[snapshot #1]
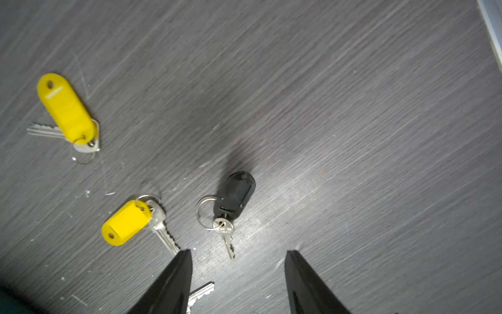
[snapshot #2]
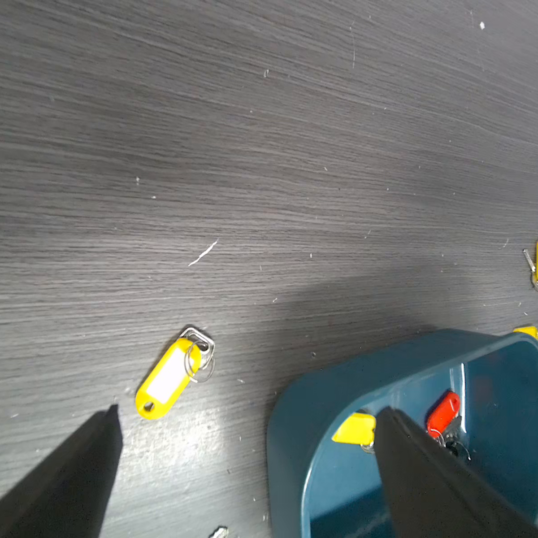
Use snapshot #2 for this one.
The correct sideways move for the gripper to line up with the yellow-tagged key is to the left.
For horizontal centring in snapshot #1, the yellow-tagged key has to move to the right.
